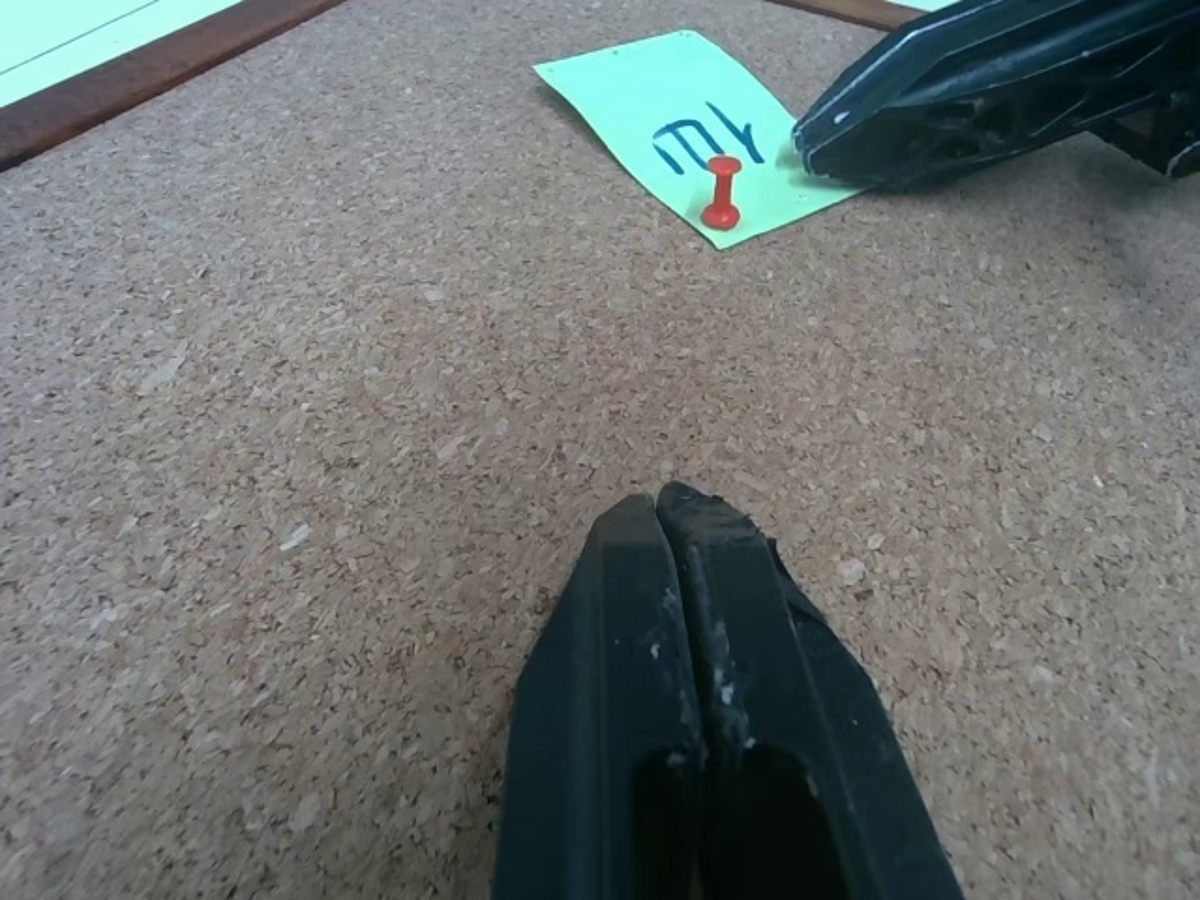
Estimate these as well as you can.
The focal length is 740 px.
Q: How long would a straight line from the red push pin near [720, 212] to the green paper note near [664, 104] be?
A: 0.050 m
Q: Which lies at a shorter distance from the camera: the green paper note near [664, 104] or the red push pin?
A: the red push pin
